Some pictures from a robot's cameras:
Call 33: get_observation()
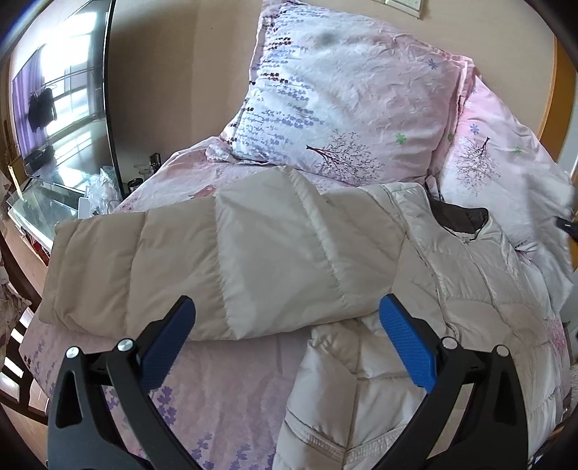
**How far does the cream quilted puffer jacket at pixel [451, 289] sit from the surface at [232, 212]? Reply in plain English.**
approx 27.7 cm

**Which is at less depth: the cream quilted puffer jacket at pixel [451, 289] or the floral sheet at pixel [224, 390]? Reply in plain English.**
The floral sheet is closer to the camera.

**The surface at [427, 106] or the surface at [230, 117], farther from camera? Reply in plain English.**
The surface at [230, 117], I'd say.

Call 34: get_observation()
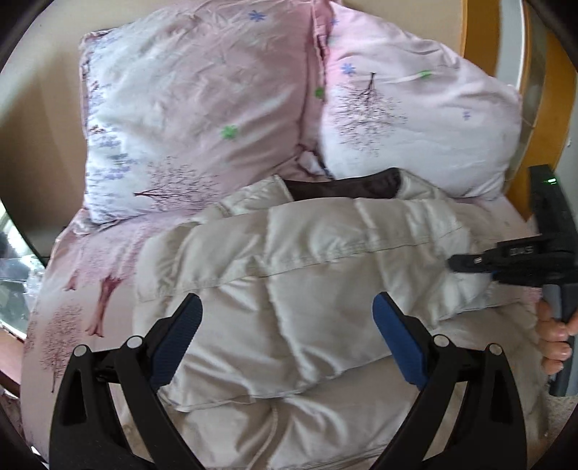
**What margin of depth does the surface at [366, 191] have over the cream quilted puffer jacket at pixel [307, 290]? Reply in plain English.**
Around 16.4 cm, I think.

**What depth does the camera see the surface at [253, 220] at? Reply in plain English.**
Depth: 20.7 cm.

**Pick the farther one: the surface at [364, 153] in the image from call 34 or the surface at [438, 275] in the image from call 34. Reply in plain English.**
The surface at [364, 153] in the image from call 34 is further.

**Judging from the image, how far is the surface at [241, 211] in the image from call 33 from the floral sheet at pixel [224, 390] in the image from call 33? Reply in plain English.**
Looks like 17.1 cm.

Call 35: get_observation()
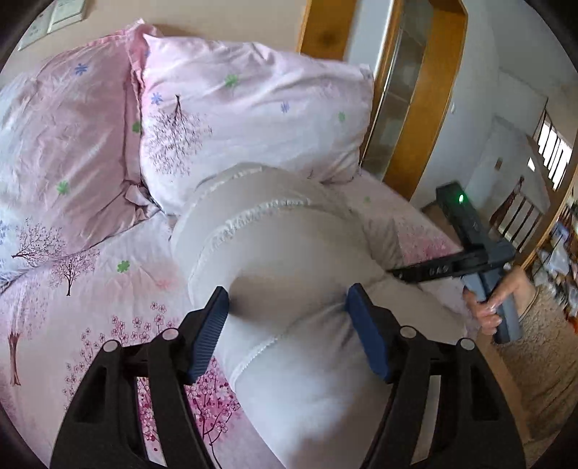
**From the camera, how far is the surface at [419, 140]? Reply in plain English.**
137.3 cm.

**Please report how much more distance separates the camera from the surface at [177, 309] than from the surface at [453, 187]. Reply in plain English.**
About 5.9 cm.

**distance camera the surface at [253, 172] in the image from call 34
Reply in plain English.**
Somewhere near 31.7 cm.

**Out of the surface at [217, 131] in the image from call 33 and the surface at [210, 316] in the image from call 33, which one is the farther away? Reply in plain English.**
The surface at [217, 131] in the image from call 33 is farther.

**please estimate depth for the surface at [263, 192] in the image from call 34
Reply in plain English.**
Maybe 29.9 cm.

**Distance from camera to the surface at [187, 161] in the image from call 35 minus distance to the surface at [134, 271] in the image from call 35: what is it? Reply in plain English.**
By about 6.2 cm.

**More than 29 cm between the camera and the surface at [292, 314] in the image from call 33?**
no

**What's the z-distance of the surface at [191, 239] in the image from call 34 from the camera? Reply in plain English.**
Somewhere near 20.4 cm.

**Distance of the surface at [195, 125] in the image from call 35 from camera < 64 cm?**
yes

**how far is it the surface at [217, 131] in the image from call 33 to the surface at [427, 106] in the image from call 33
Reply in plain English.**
Approximately 52.4 cm.

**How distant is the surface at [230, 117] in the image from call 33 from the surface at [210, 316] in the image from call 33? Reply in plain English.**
Roughly 52.7 cm.

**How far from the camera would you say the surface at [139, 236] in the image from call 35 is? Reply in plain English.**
Depth: 32.6 cm.

